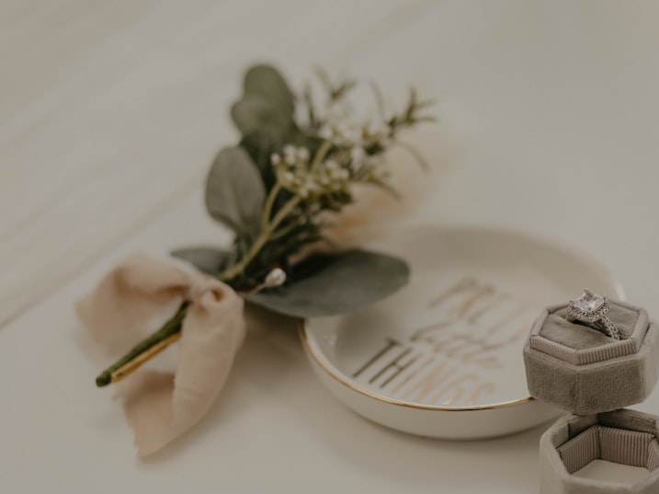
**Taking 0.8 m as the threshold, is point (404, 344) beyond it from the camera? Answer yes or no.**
no

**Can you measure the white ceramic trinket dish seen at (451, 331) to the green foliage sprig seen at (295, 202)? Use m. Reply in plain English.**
I'd say 0.077 m.

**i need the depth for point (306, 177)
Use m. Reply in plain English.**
Maybe 0.616 m.

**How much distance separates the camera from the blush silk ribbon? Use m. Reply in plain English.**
It's roughly 0.584 m from the lens.

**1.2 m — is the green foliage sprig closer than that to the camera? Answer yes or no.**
yes

